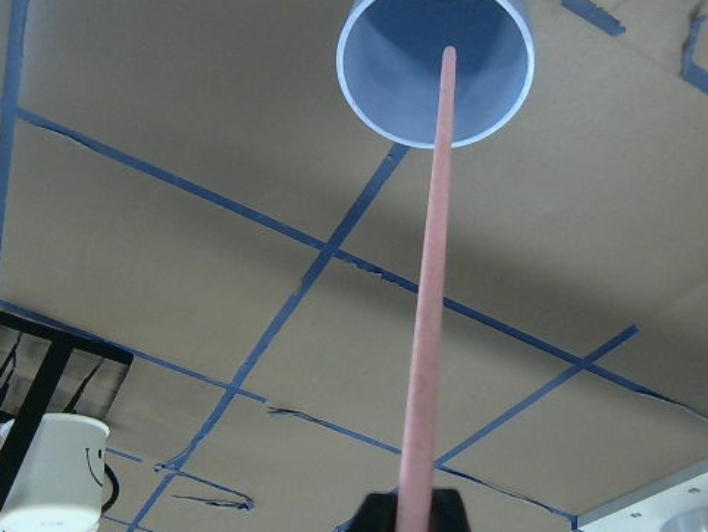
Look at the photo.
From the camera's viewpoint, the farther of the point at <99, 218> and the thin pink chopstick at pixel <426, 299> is the point at <99, 218>.
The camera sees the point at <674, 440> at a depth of 0.634 m.
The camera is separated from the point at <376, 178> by 0.455 m.
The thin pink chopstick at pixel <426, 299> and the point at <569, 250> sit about 0.322 m from each other.
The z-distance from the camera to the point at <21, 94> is 0.445 m.
